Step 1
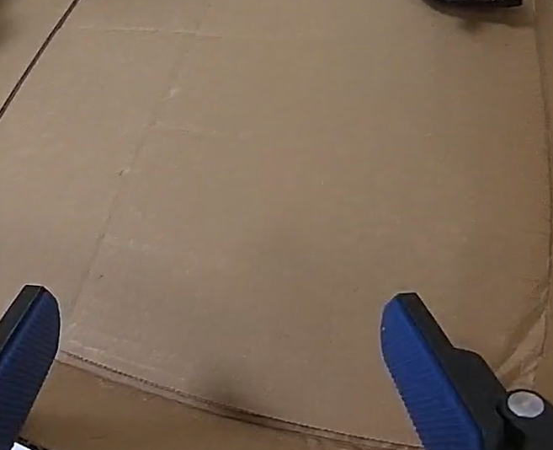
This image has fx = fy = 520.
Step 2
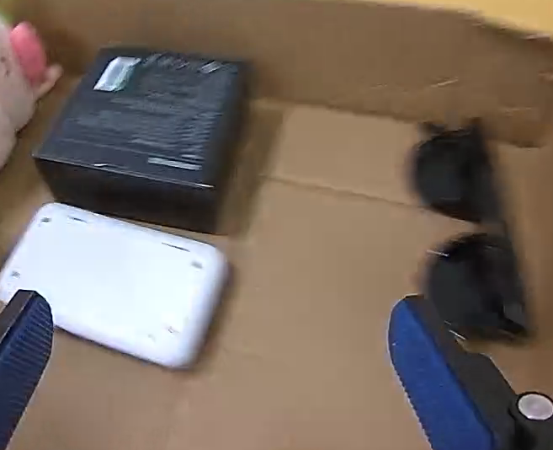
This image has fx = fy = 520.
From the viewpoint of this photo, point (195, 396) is 23.5cm away.
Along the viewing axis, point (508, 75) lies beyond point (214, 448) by 7.9cm.
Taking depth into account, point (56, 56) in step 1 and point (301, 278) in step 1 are 17.6cm apart.
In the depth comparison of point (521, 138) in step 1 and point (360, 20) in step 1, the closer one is point (521, 138) in step 1.
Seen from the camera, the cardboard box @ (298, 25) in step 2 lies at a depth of 31.0cm.
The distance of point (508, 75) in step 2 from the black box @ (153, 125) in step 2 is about 22.4cm.
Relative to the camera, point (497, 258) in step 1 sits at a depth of 17.5cm.
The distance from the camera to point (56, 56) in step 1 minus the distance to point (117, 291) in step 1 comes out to 6.1cm.
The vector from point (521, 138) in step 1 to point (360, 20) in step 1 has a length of 9.6cm.
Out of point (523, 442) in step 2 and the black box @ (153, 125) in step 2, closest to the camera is point (523, 442) in step 2.
